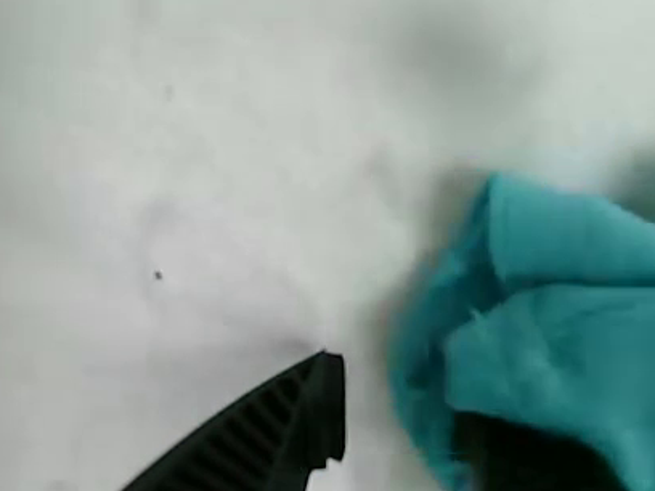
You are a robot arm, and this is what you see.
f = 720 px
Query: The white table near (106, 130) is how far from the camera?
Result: From the lens, the white table near (106, 130) is about 0.109 metres away.
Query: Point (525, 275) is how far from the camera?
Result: From the lens, point (525, 275) is about 0.108 metres away.
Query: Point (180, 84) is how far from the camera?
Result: From the lens, point (180, 84) is about 0.105 metres away.
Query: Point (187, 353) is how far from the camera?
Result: From the lens, point (187, 353) is about 0.132 metres away.
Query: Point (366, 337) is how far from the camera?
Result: From the lens, point (366, 337) is about 0.126 metres away.
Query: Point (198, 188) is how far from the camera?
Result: From the lens, point (198, 188) is about 0.113 metres away.
